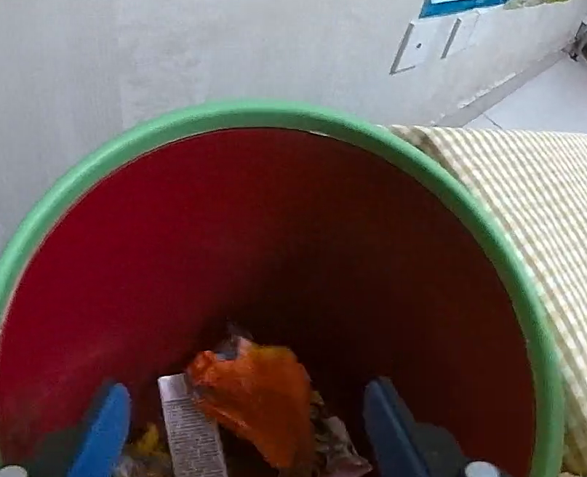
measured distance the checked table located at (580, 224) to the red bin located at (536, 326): 14.7 cm
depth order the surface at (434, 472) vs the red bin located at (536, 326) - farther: the red bin located at (536, 326)
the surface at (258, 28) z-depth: 37.7 cm
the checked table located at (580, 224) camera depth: 27.9 cm
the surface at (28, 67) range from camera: 23.8 cm
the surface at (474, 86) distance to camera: 103.0 cm
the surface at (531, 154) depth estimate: 31.2 cm
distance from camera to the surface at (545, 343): 17.6 cm
